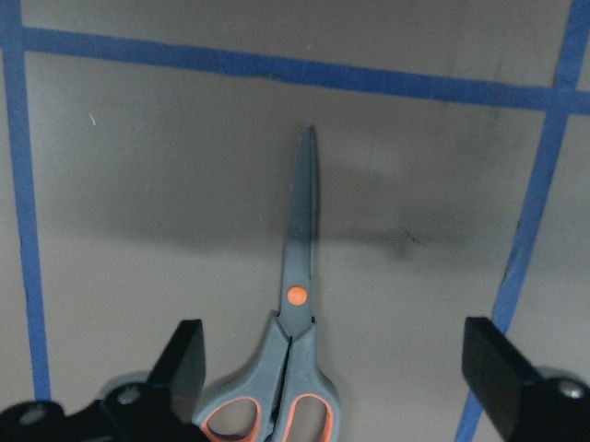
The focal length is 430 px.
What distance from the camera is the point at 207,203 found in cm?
20.2

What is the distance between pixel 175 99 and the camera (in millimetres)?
189

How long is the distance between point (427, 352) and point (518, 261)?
0.064 meters

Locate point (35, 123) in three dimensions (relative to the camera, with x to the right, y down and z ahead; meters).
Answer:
(-0.120, -0.043, 0.193)

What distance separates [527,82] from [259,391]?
192 mm

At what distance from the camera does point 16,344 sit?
22.7cm

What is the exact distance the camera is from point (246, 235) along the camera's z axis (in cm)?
20.6

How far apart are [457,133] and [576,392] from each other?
0.400 feet

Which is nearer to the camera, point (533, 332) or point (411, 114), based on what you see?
point (411, 114)

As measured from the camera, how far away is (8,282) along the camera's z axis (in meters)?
0.216

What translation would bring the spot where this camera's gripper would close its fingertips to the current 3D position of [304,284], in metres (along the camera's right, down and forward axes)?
(-0.010, -0.008, 0.048)

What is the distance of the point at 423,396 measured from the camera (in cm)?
22.9

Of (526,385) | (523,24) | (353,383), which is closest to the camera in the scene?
(526,385)

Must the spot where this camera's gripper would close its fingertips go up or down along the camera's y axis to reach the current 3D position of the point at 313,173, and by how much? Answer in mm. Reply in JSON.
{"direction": "up", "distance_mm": 60}

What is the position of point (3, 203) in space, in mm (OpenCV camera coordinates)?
(-143, -8, 205)

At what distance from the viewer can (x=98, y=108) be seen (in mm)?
191

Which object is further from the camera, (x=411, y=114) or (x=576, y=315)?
(x=576, y=315)

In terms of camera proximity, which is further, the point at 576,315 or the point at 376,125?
the point at 576,315

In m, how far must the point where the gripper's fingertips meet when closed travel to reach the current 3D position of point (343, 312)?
0.058

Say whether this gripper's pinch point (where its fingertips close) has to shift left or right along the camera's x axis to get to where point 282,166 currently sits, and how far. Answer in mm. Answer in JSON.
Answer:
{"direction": "left", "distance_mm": 21}

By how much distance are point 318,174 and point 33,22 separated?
0.450ft

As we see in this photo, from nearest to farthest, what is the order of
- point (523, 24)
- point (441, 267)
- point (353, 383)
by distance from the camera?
point (523, 24)
point (441, 267)
point (353, 383)

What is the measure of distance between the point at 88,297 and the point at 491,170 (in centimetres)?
20.4

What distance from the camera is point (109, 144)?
19.5 cm

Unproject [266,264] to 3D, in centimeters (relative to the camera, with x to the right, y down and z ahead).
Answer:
(-1.7, 2.2, 21.0)

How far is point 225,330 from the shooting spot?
0.724 ft

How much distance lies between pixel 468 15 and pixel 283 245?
0.416 ft
